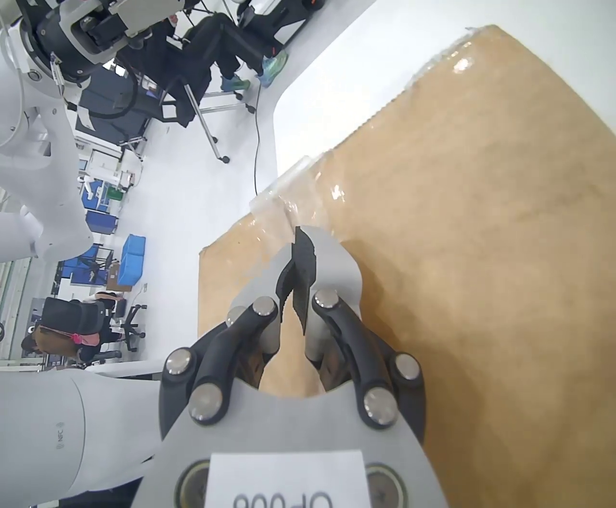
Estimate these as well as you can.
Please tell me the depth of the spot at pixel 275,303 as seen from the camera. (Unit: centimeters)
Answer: Somewhere near 8.4 cm.
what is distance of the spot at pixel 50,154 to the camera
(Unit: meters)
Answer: Close to 0.254 m.
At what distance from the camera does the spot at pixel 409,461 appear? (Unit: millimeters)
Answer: It's about 51 mm away.
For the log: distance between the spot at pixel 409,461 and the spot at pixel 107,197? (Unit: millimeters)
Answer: ~5488 mm
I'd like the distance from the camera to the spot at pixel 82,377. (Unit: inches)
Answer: The camera is 16.0 in from the spot at pixel 82,377.
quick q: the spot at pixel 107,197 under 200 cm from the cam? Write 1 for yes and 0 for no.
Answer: 0
